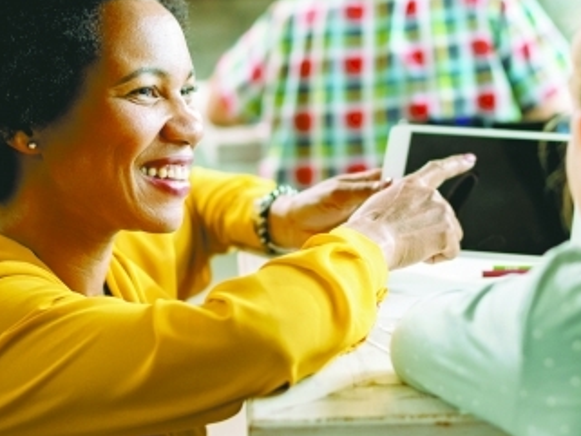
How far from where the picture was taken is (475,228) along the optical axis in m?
1.53

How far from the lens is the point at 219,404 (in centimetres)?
107

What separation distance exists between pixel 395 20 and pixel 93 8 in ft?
4.81

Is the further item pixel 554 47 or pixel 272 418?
pixel 554 47

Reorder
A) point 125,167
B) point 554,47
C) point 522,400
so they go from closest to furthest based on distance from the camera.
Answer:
point 522,400, point 125,167, point 554,47

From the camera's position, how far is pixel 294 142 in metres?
2.70

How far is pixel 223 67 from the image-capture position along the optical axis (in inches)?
115

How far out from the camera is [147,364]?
104 cm

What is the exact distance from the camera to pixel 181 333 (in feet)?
3.43

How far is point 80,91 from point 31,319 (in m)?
0.26

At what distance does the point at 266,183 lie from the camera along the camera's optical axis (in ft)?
5.46

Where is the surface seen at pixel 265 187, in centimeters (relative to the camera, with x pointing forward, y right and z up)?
(164, -3, 4)

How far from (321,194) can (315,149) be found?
117 cm

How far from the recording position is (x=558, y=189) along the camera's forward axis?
1520mm

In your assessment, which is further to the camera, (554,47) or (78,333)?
(554,47)

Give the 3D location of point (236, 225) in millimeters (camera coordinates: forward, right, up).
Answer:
(1602, -64, -9)

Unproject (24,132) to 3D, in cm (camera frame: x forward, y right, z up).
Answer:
(125, -25, 8)

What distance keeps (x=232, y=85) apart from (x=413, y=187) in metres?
1.49

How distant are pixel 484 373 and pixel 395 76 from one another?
165 cm

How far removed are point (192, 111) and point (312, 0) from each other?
1427 mm

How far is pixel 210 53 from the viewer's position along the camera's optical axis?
15.2 ft

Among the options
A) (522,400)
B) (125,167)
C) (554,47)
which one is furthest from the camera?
(554,47)

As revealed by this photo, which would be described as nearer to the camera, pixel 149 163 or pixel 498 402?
pixel 498 402
